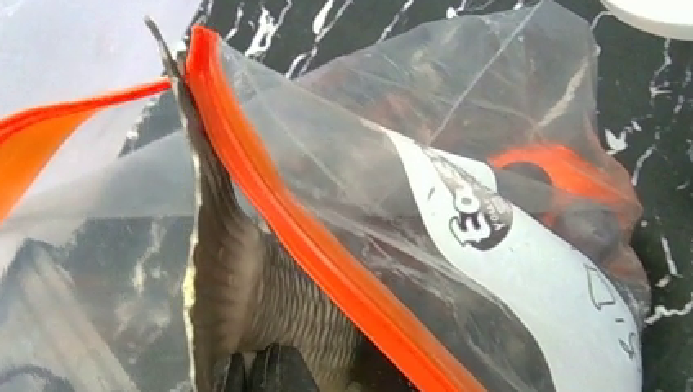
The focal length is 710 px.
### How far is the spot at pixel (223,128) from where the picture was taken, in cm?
Approximately 10.7 centimetres.

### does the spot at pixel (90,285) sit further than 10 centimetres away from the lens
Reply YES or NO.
YES

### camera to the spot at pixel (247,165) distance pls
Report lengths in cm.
Close to 10.7 centimetres.

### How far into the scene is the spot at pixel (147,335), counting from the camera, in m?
0.138 metres, roughly.

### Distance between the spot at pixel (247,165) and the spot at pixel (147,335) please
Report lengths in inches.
roughly 2.0 inches

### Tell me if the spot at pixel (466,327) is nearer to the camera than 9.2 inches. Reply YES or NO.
YES

